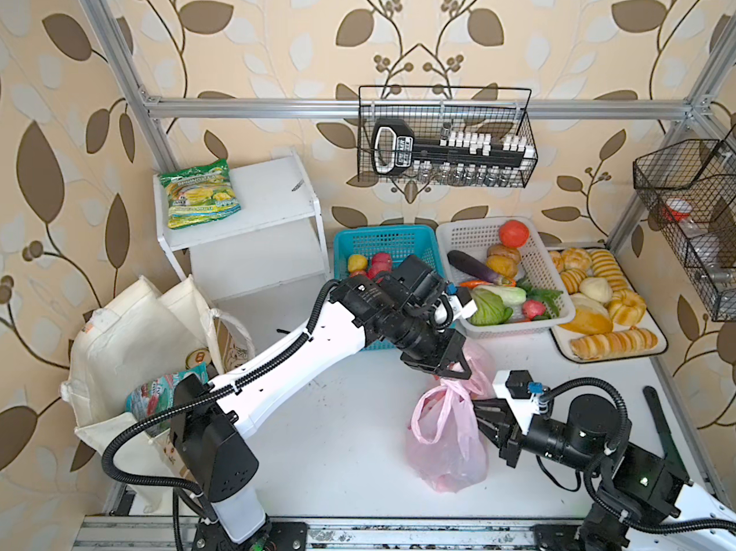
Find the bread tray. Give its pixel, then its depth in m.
(612, 320), 1.033 m
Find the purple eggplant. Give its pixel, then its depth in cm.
(482, 272), 110.9 cm
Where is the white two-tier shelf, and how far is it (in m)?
(231, 229), 0.804 m
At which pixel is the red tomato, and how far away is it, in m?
(513, 233), 1.112 m
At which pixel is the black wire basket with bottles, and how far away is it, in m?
(408, 137), 0.830 m
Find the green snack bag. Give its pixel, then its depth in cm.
(199, 194), 80.4 cm
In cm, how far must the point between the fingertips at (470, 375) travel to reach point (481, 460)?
13.6
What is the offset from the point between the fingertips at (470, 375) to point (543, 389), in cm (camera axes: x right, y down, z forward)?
7.2, -0.8, -12.5
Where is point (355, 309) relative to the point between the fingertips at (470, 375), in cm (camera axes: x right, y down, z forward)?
-17.5, -11.6, -17.2
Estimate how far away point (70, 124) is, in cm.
74.4
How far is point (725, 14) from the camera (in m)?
0.802
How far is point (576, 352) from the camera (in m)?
0.989
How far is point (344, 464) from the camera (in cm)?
85.8
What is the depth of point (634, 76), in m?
0.897
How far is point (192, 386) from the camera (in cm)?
45.3
